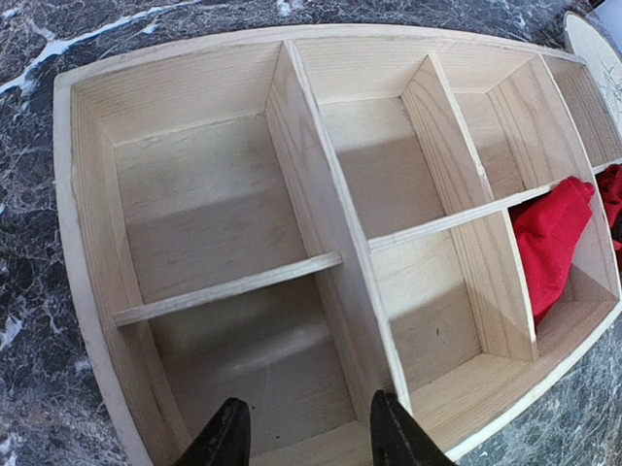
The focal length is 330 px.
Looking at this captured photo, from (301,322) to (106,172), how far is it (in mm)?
99

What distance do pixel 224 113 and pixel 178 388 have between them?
117 millimetres

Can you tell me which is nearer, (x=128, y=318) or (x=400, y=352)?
(x=128, y=318)

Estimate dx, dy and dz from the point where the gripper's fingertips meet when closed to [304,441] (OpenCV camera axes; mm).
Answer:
(-1, 37, 34)

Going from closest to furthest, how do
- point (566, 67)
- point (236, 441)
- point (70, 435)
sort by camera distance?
point (236, 441)
point (70, 435)
point (566, 67)

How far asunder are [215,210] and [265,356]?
0.063 m

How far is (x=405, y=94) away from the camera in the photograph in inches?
6.27

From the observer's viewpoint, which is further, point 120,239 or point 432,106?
point 432,106

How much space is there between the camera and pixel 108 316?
81mm

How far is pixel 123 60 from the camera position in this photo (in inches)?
3.42

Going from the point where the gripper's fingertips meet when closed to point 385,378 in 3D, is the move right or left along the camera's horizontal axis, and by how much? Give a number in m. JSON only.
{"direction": "right", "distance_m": 0.024}

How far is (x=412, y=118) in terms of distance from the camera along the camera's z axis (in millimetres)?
161

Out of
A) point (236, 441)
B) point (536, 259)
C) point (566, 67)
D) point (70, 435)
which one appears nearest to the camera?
point (236, 441)

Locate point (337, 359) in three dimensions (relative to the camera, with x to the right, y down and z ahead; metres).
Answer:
(0.015, 0.053, 0.135)

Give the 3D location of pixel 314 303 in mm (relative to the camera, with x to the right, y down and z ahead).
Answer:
(5, 29, 136)

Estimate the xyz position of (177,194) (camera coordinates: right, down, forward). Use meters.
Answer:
(-0.052, -0.017, 0.132)

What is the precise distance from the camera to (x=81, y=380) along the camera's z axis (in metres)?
0.111

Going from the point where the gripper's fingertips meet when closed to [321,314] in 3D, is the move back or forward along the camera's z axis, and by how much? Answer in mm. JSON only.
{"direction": "forward", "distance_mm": 46}

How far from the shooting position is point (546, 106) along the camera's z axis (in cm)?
14.5

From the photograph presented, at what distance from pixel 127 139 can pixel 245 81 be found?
57 millimetres

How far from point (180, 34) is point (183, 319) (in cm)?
14.3

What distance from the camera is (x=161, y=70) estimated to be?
0.315 feet

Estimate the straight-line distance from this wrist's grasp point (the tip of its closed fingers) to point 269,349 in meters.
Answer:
0.042

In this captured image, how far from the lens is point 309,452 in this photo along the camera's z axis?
0.371 feet

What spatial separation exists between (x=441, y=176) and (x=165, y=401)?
155 millimetres

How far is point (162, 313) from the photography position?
0.087m

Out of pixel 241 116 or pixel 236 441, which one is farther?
pixel 241 116
